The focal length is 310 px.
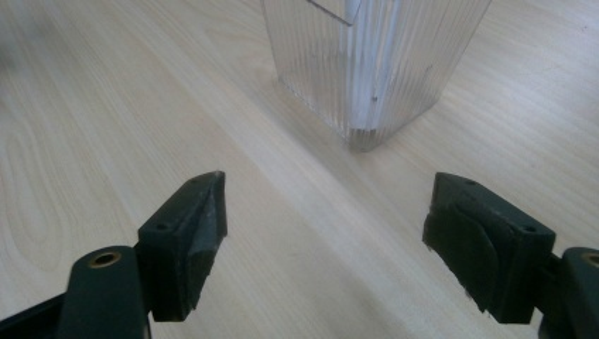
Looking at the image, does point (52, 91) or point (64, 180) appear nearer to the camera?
point (64, 180)

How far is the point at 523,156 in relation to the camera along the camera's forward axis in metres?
0.197

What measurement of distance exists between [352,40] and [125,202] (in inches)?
6.56

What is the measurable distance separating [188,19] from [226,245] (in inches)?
8.93

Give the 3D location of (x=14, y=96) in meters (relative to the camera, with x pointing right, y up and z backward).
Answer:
(-0.232, 0.059, -0.250)

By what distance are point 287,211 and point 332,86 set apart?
0.257 feet

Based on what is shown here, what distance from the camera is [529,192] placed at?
18.4 cm

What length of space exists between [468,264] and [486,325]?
100 millimetres

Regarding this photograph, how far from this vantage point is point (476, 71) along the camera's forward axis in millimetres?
236

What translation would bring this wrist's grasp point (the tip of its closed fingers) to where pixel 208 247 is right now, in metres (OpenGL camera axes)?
(-0.033, -0.015, 0.030)

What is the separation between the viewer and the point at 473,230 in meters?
0.078

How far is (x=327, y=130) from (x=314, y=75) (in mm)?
41

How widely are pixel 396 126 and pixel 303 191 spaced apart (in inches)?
2.95

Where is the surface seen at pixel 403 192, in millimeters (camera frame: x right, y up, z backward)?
(64, -14, -188)

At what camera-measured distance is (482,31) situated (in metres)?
0.260

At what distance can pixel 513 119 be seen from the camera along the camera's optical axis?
211 millimetres

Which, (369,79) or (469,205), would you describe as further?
(369,79)

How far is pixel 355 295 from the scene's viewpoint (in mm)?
160

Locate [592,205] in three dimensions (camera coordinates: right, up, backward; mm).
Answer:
(171, -21, -178)

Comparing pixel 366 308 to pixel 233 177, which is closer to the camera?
pixel 366 308

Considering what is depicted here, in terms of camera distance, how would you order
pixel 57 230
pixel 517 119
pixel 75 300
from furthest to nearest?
pixel 517 119, pixel 57 230, pixel 75 300

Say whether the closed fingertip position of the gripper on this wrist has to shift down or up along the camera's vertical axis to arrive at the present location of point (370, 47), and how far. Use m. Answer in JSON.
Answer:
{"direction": "up", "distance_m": 0.059}

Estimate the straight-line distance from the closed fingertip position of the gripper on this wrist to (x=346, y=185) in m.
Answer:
0.083

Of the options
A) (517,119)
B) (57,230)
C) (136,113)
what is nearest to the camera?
(57,230)

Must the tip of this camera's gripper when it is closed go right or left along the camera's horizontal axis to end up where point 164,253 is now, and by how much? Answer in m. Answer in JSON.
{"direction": "left", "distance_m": 0.038}

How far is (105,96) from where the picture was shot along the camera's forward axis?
9.58 inches

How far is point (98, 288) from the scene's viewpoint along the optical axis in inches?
2.19
